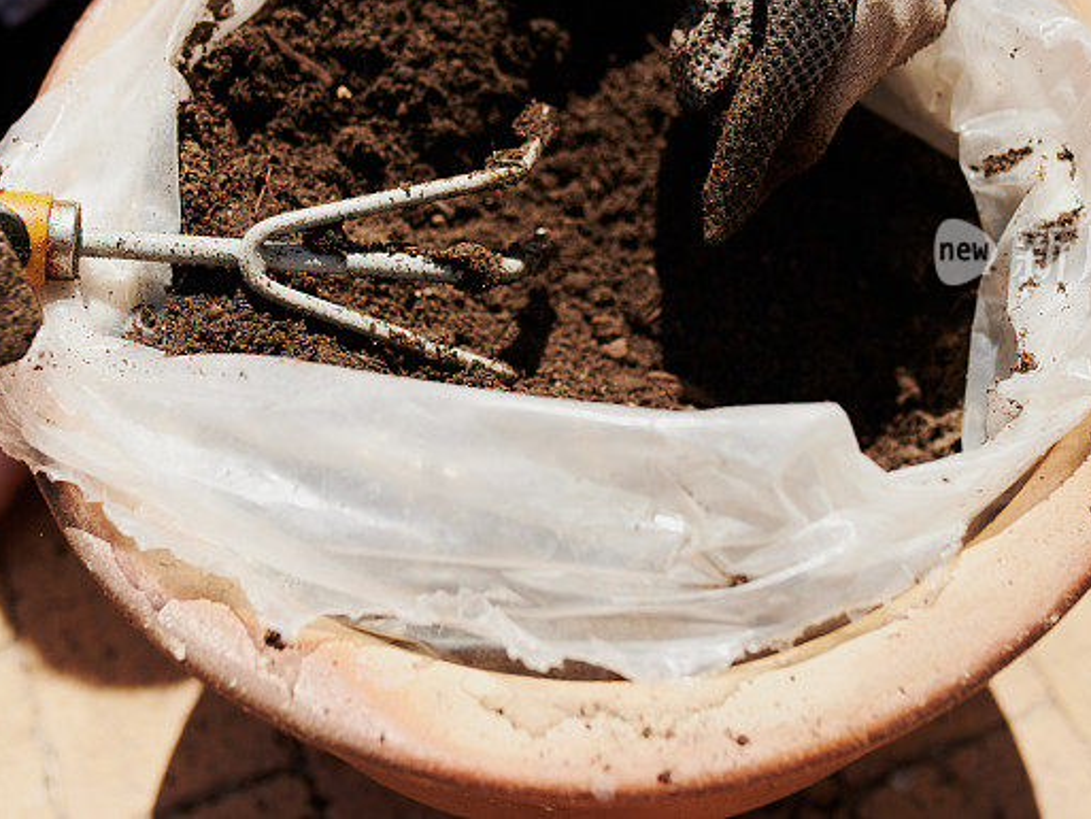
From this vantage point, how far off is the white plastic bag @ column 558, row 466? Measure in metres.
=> about 0.516 m
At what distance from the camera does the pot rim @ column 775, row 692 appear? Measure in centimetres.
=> about 50.2 cm
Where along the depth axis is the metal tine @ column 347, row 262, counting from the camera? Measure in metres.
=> about 0.589 m
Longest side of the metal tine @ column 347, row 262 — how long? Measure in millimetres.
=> about 144 mm
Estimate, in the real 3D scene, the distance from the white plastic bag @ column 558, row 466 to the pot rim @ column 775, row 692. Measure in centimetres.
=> about 8.9 cm
